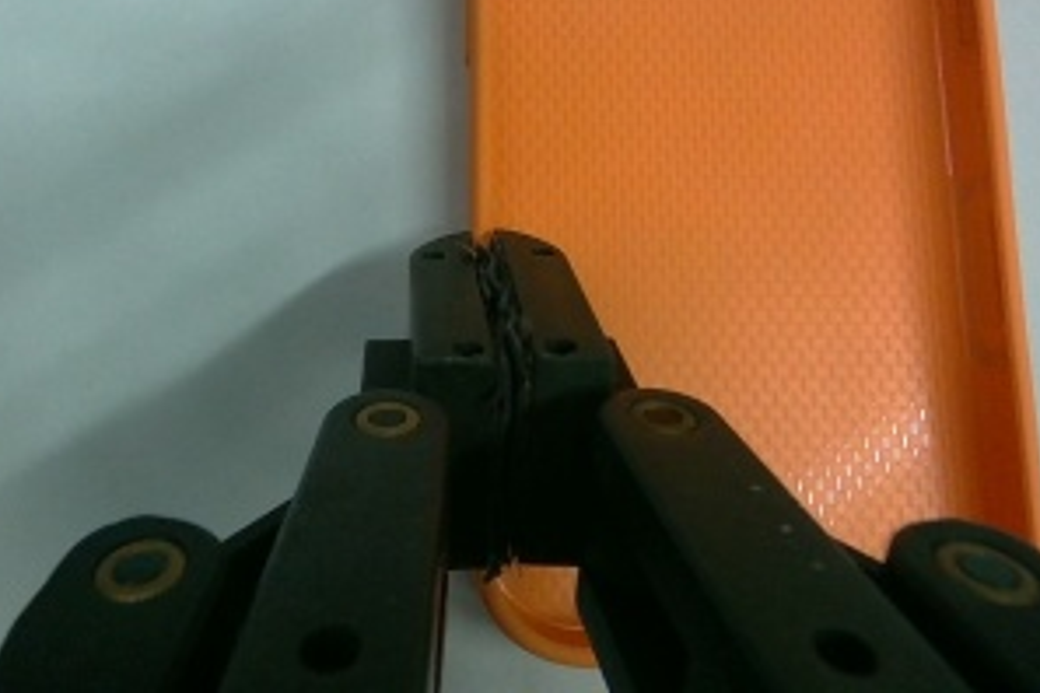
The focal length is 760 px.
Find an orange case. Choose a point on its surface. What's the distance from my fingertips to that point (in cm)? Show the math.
Where the fingertips would meet: pixel (474, 324), depth ≈ 11.4 cm
Orange case: pixel (737, 92), depth ≈ 10.3 cm
Ahead = object depth - fingertip depth = 10.3 - 11.4 = -1.1 cm
Right of the fingertips ≈ 3.5 cm
Down from the fingertips ≈ -3.2 cm
Straight-line distance = √(ahead² + right² + down²) = √((-1.1)² + 3.5² + (-3.2)²) = 4.9 cm
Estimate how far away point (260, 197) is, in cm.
11.7
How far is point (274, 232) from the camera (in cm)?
11.6
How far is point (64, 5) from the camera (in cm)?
12.1
